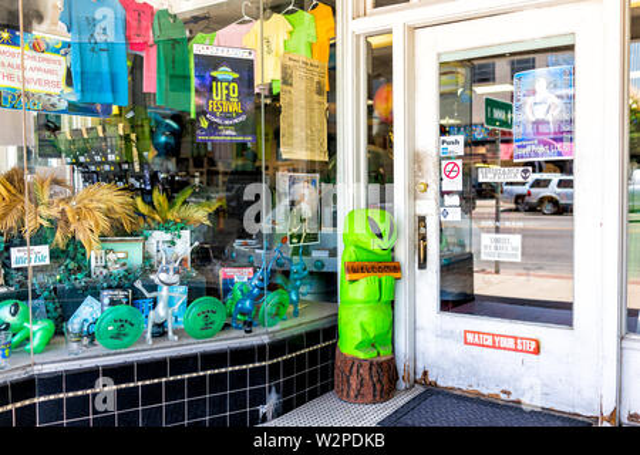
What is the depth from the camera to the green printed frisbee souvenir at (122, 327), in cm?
288.2
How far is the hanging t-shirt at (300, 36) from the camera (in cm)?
358.6
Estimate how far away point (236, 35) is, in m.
3.447
